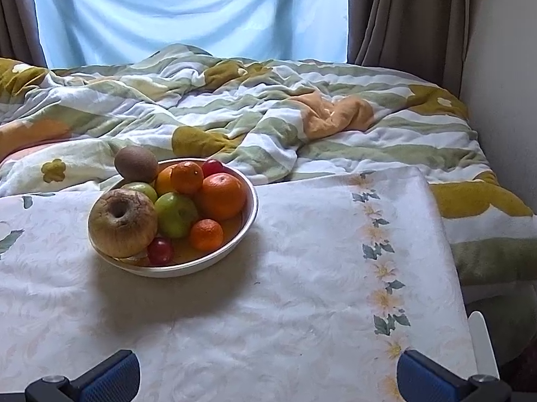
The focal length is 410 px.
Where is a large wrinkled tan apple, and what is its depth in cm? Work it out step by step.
Pixel: (122, 223)
Opposite edges: (122, 187), (122, 259)
Span in the image = 259 − 187 = 72 px
True span ≈ 7.2 cm
Distance = focal length × true span / span in the image = 410 × 7.2 / 72 = 41.0 cm
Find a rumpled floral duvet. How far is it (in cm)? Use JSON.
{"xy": [96, 108], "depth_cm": 99.8}
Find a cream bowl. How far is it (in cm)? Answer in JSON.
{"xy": [240, 233], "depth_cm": 41.9}
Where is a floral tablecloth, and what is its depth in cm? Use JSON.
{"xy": [259, 315], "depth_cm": 39.3}
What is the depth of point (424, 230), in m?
0.459
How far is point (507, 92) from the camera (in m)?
0.966
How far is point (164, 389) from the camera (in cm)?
33.9
